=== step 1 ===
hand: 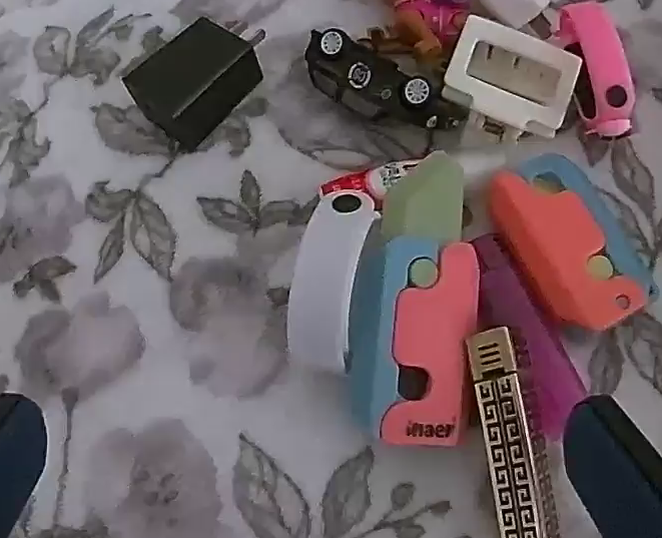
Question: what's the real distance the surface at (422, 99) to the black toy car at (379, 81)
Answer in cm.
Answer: 2.0 centimeters

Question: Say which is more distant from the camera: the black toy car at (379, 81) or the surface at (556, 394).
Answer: the black toy car at (379, 81)

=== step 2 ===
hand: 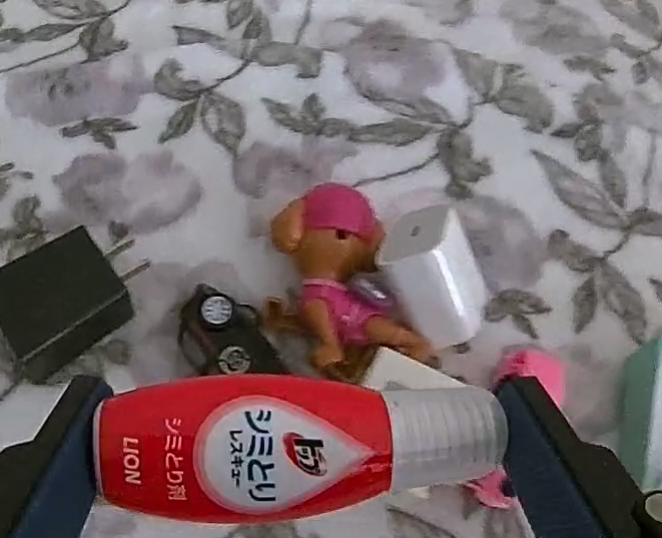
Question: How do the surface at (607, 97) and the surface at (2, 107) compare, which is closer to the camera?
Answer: the surface at (2, 107)

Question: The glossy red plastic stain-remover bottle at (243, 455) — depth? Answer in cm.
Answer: 9.8 centimeters

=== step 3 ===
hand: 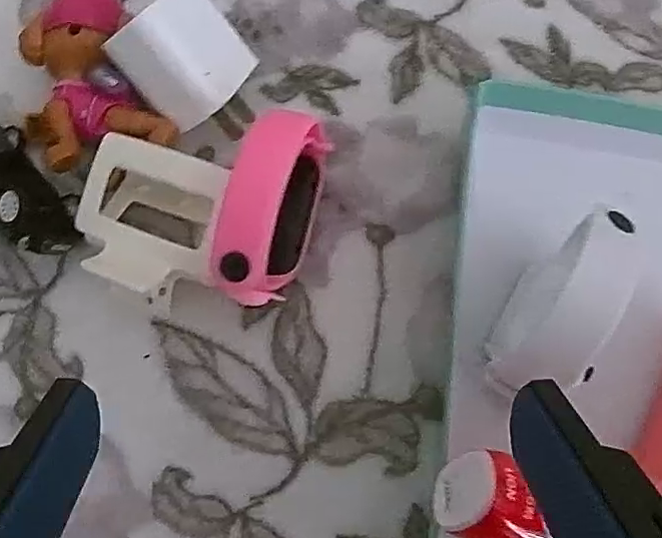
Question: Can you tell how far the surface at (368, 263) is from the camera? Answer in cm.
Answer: 20.4 centimeters

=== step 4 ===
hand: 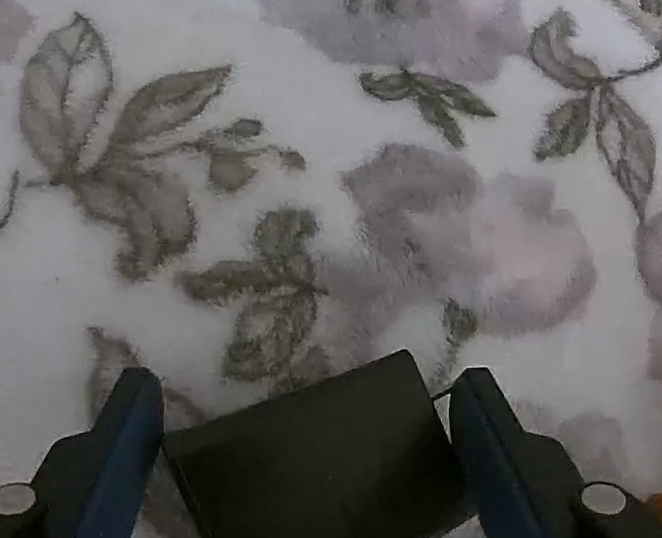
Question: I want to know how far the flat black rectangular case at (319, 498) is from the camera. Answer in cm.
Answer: 10.7 centimeters

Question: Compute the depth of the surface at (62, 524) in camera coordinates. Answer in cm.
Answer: 7.3 centimeters

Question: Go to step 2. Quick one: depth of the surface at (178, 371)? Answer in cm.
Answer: 23.6 centimeters

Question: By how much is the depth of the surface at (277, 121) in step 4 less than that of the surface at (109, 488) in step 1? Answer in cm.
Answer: 7.4 centimeters

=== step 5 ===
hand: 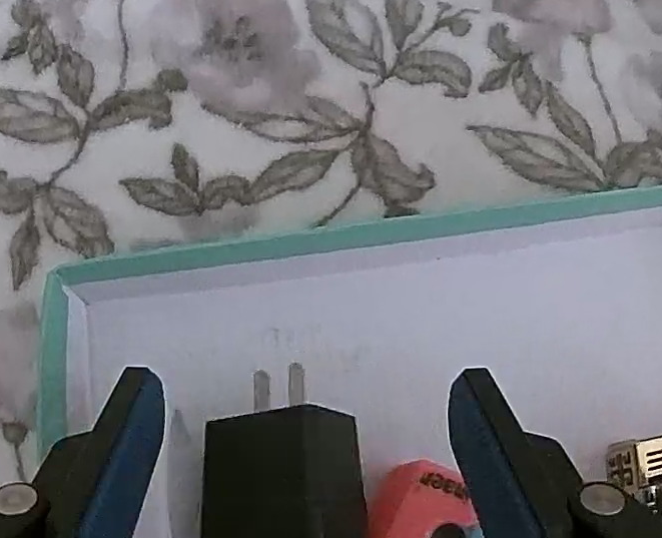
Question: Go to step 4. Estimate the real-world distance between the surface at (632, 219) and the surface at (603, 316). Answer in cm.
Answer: 3.0 centimeters

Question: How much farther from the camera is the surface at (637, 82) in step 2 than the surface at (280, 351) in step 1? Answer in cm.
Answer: 11.5 centimeters

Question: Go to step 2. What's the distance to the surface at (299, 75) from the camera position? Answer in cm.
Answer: 31.0 centimeters

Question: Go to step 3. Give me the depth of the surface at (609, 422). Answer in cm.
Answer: 18.5 centimeters

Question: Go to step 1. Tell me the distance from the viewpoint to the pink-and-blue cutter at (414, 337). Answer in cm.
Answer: 20.0 centimeters

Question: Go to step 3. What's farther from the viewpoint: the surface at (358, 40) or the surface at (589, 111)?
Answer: the surface at (358, 40)

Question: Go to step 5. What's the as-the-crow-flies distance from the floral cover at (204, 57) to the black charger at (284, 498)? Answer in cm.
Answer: 18.0 centimeters

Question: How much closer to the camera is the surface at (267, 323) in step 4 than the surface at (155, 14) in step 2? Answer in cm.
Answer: 18.3 centimeters

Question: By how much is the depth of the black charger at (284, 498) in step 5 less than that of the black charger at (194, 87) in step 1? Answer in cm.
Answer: 10.0 centimeters

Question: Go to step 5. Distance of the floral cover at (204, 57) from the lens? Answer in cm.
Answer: 24.5 centimeters

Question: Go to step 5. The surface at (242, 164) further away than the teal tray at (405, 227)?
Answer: yep

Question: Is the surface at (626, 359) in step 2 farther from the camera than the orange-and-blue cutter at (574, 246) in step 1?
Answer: yep

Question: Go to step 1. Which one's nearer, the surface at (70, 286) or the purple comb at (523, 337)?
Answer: the purple comb at (523, 337)

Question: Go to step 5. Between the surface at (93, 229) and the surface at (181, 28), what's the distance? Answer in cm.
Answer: 9.5 centimeters

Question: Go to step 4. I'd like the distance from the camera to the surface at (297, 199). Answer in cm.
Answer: 14.6 centimeters

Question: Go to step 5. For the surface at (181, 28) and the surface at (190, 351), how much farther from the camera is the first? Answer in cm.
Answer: 4.4 centimeters

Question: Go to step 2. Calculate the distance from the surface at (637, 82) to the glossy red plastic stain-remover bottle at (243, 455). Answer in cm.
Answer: 36.0 centimeters

